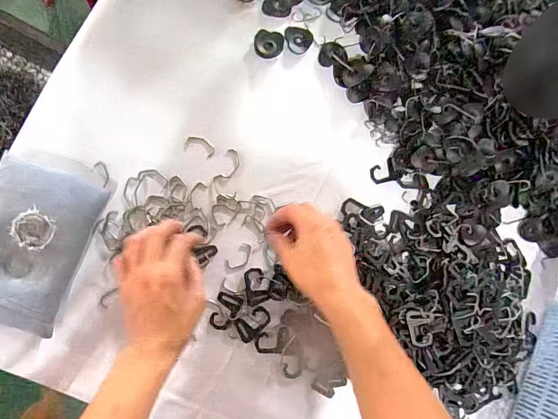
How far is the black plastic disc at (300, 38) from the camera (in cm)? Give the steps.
Edge pixels: (285, 39), (313, 39)
True size ≈ 3.7 cm
Size in pixels = 313 - 285 = 28 px
Focal length ≈ 380 px
Distance = focal length * true size / size in pixels = 380 * 3.7 / 28 = 50.2 cm
